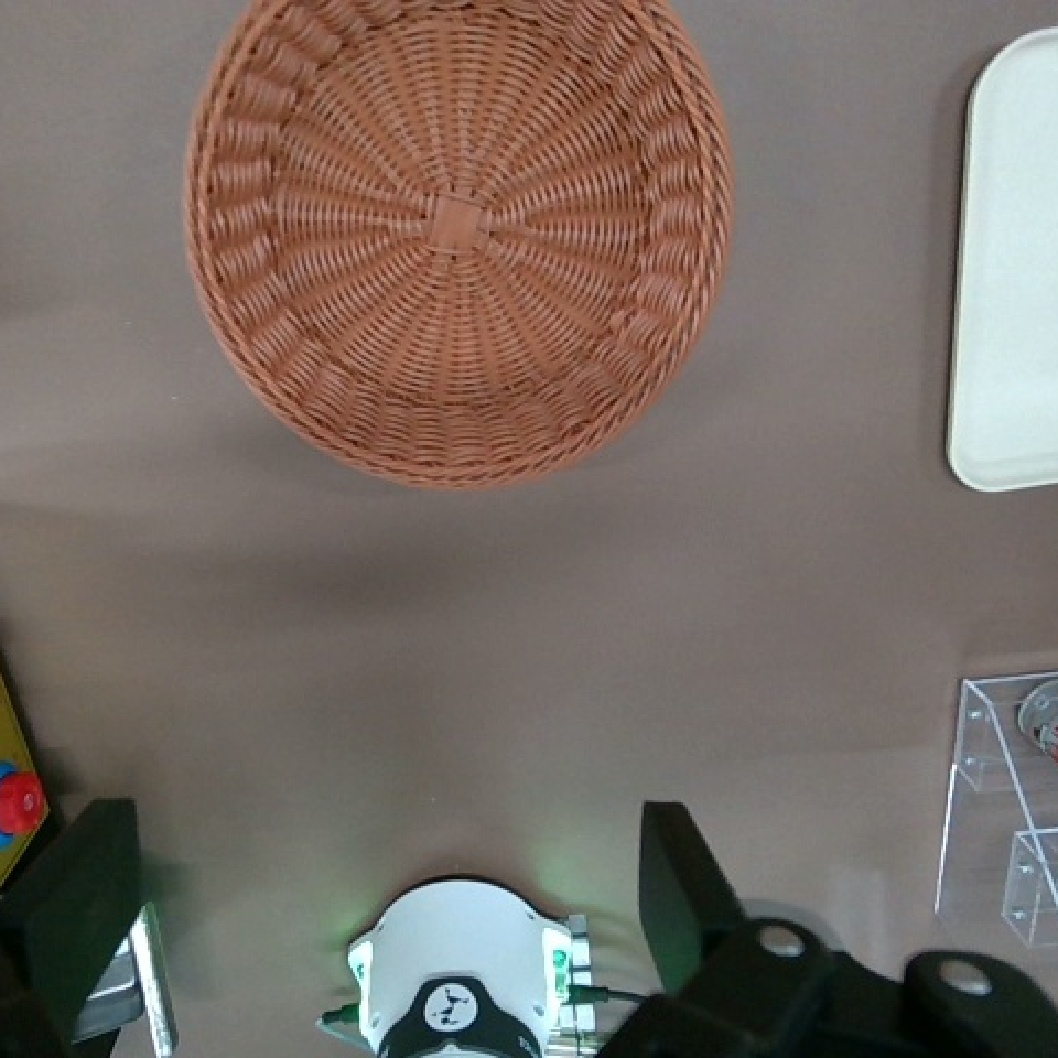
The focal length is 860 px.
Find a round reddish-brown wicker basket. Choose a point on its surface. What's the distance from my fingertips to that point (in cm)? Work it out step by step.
Where the fingertips would meet: at (396, 814), depth ≈ 16.3 cm
Round reddish-brown wicker basket: at (461, 203), depth ≈ 49.0 cm
Forward = object depth - fingertip depth = 49.0 - 16.3 = 32.7 cm
Right of the fingertips ≈ 1.3 cm
Down from the fingertips ≈ -24.6 cm
Straight-line distance = √(forward² + right² + down²) = √(32.7² + 1.3² + (-24.6)²) = 40.9 cm
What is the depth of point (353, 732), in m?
0.65
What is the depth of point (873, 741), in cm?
64.5
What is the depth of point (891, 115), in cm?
48.1
